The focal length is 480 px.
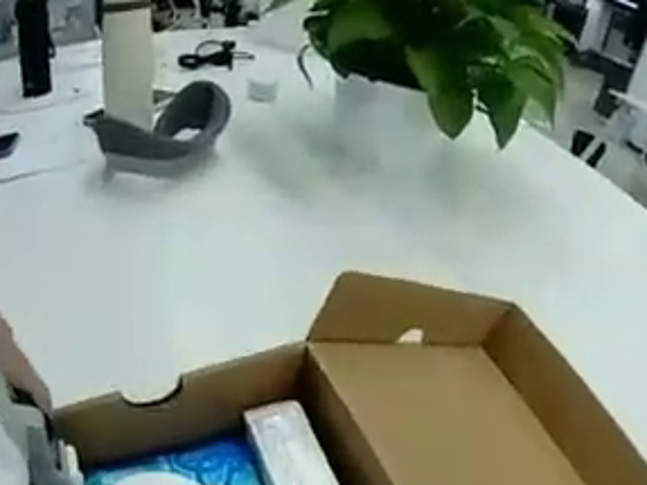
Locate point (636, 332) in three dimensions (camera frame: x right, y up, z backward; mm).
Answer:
(343, -78, -433)

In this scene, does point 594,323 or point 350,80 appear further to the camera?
point 350,80

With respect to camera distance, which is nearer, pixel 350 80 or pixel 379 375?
pixel 379 375

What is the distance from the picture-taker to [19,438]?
0.10 meters

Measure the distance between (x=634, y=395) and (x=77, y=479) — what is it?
43.5cm

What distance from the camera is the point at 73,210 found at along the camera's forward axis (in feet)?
1.52

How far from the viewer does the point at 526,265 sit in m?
0.49

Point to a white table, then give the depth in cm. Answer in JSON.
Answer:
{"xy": [244, 262], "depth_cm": 41.9}

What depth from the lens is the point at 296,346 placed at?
21.9 cm

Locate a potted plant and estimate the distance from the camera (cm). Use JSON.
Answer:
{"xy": [433, 25], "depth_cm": 47.3}

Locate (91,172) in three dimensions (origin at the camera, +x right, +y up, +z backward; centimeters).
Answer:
(-28.2, 10.0, -53.9)

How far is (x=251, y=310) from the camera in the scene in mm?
368

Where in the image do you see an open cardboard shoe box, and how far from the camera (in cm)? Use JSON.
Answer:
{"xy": [560, 468], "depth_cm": 23.1}

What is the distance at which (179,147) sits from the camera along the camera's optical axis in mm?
501

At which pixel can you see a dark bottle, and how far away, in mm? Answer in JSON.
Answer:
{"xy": [30, 46], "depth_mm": 770}

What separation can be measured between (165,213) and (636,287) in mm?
566

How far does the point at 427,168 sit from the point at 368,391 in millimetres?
503

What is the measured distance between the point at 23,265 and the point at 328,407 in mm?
337

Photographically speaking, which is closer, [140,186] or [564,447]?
[564,447]

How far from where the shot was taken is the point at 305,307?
14.91 inches

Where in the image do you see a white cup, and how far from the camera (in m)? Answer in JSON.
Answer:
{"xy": [129, 55], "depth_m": 0.528}

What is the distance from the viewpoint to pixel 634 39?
4387mm
